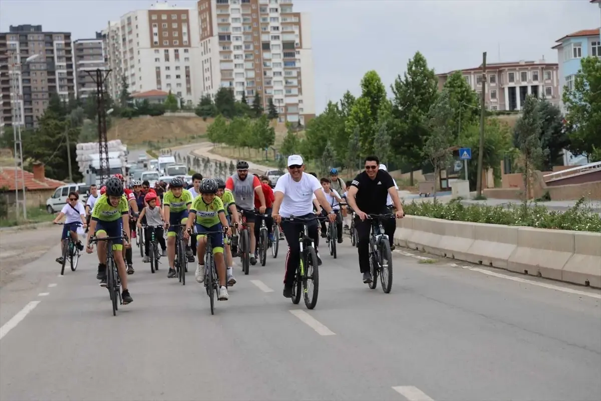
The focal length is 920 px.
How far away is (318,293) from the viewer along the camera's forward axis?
1328 cm

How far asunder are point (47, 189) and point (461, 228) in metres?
59.7

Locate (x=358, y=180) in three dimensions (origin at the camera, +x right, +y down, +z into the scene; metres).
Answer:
(0.80, -0.27, 12.54)

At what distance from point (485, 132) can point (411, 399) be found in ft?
190

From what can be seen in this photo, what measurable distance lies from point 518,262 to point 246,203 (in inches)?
211

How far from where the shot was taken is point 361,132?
74250mm

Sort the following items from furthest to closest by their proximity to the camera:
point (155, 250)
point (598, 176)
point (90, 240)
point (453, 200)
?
point (598, 176)
point (453, 200)
point (155, 250)
point (90, 240)

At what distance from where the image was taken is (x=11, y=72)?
57.3 m

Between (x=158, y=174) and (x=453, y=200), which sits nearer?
(x=453, y=200)

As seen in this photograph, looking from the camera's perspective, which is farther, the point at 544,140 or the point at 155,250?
the point at 544,140

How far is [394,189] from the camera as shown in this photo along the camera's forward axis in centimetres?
1254

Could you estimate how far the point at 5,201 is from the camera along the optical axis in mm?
55938

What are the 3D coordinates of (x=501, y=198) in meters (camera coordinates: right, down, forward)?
(10.77, -0.12, 49.19)

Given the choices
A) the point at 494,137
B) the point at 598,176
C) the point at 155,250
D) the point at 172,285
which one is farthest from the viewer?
the point at 494,137

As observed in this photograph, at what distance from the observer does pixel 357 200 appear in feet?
41.6

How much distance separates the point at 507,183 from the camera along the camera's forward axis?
53.3 meters

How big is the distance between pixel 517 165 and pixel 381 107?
22.8m

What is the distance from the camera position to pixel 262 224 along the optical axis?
18375 mm

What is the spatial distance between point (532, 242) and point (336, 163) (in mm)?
59022

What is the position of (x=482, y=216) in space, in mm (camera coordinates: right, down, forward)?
(3591, 312, 18125)

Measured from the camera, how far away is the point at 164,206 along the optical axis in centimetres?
1602

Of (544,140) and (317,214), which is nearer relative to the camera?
(317,214)

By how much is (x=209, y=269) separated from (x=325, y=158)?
176 ft
